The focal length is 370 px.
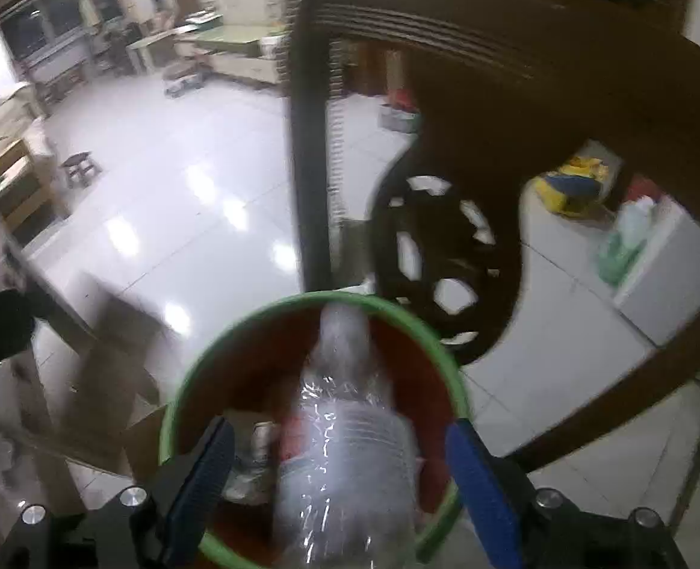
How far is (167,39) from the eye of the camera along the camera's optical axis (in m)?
3.203

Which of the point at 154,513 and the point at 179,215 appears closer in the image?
the point at 154,513

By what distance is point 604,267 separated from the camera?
1.166m

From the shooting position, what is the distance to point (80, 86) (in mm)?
4049

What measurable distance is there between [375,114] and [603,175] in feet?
4.081

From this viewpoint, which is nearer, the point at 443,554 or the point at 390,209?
the point at 390,209

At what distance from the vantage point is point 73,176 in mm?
1879

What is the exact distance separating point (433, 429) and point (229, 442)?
0.260m

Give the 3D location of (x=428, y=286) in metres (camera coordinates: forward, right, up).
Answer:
(0.327, 0.071, -0.001)

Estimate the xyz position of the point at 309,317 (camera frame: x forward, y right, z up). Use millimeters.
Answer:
(337, -37, -30)

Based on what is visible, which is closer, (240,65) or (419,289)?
(419,289)

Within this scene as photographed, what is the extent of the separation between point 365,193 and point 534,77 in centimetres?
134.2

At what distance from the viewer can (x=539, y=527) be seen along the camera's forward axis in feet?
0.204

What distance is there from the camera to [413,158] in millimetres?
279

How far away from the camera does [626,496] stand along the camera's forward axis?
68.6cm

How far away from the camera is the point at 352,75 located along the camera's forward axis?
2.074 meters

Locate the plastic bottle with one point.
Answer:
(339, 454)

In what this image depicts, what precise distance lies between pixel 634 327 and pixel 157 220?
6.539 feet
